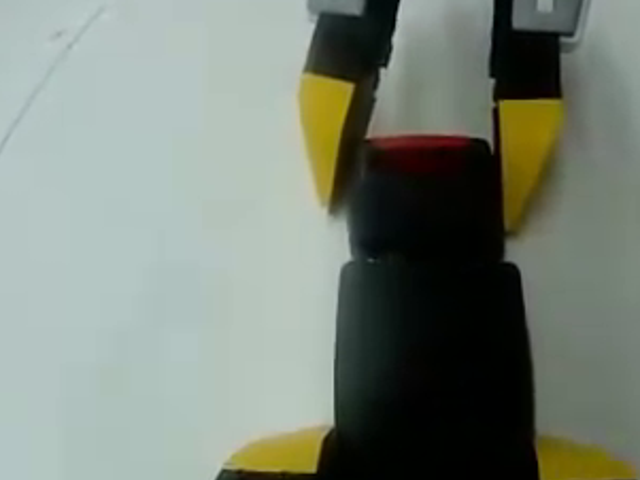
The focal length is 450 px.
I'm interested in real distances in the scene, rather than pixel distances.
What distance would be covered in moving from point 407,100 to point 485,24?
84mm

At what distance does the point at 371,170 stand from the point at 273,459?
92 mm

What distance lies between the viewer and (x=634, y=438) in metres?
0.103

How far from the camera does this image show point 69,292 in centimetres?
17.0

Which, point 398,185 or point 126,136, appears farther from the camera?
point 126,136

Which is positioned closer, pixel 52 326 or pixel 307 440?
pixel 307 440

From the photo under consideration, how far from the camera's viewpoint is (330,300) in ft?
0.487

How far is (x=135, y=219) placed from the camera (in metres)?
0.183

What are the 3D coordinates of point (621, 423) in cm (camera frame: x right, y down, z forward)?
(8.9, 5.9, 10.7)

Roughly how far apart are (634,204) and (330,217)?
0.121 m

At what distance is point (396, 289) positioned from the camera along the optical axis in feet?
0.369

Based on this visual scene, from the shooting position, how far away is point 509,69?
0.129 metres

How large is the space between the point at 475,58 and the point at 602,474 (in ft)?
0.648

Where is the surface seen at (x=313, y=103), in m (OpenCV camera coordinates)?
(-0.003, -0.048, 0.155)

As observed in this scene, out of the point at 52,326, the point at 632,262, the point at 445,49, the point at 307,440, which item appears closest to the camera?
the point at 307,440

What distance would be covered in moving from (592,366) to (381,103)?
0.141 meters

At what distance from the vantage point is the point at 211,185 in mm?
186

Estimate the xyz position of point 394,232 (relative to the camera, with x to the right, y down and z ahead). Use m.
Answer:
(0.022, -0.002, 0.134)

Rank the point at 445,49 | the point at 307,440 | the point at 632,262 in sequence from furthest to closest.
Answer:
the point at 445,49
the point at 632,262
the point at 307,440

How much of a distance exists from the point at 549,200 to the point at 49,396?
0.208m

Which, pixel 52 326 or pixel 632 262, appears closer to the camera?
pixel 632 262

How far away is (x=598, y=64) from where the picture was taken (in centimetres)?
19.3

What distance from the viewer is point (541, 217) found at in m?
0.151
